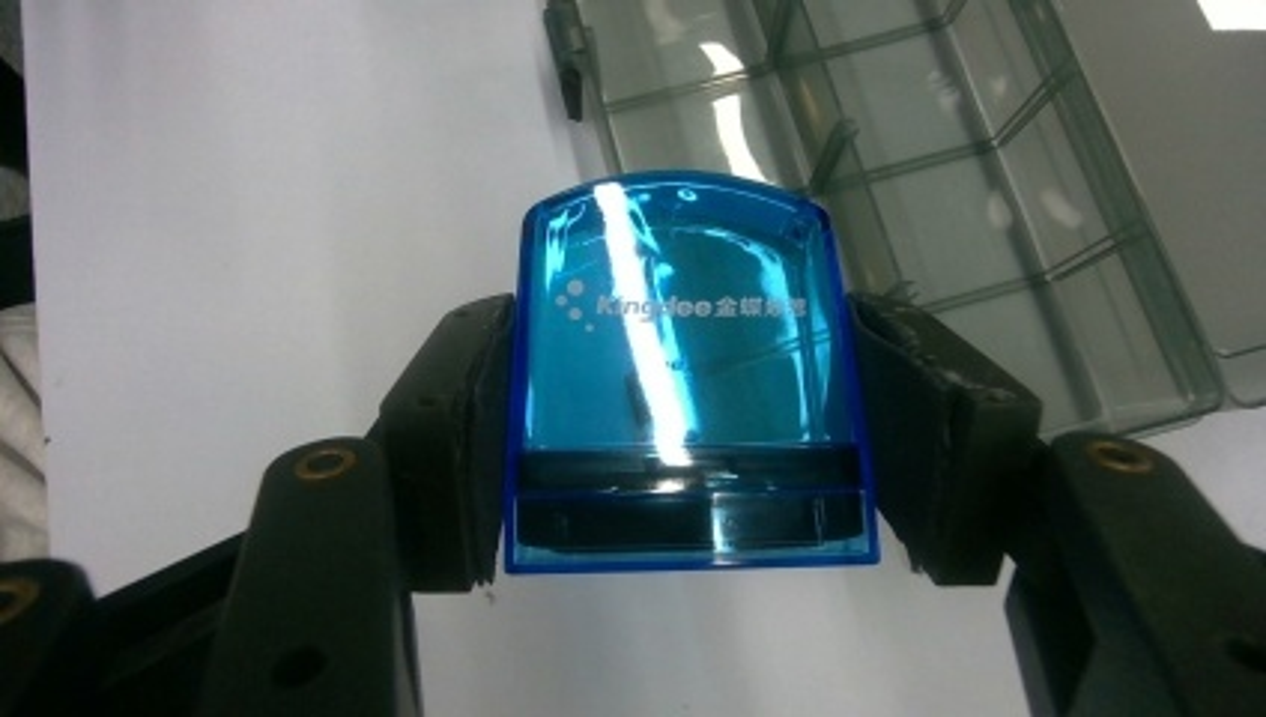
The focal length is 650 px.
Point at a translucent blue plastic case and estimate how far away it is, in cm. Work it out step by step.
Pixel: (685, 374)
Opposite edges: (677, 170), (689, 568)
Span in the image = √((689 − 677)² + (568 − 170)²) = 398 px
True span ≈ 5.4 cm
Distance = focal length × true span ÷ span in the image = 650 × 5.4 ÷ 398 = 8.8 cm
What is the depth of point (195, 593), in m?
0.066
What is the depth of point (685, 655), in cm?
18.9
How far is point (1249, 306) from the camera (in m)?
0.201
